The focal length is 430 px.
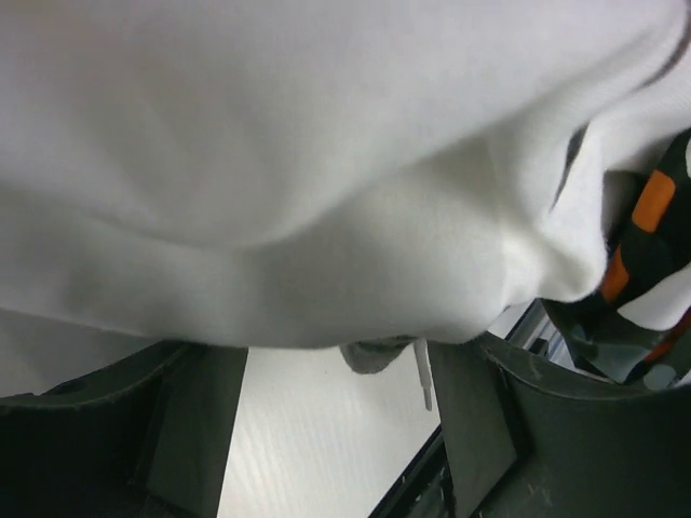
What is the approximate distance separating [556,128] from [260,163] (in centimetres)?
5.3

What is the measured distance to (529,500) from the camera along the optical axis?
0.075 meters

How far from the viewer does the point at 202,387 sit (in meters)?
0.098

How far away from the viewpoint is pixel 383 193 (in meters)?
0.078

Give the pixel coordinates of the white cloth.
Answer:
[324, 162]

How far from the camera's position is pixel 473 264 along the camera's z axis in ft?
0.274

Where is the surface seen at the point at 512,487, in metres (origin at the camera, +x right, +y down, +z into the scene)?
(0.031, 0.042, 0.077)

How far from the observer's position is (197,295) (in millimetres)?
87

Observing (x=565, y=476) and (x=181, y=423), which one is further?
(x=181, y=423)

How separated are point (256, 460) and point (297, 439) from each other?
2.3 centimetres

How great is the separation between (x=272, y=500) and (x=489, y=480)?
0.131m

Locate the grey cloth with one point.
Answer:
[378, 354]

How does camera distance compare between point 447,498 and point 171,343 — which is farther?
point 447,498

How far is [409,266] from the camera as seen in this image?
8.1 centimetres

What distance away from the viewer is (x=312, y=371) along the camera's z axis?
0.191 m

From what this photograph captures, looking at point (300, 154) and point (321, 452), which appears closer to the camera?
point (300, 154)

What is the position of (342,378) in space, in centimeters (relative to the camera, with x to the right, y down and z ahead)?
(-0.2, 5.7, 20.8)

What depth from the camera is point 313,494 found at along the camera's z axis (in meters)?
0.207

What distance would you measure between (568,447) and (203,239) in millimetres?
67
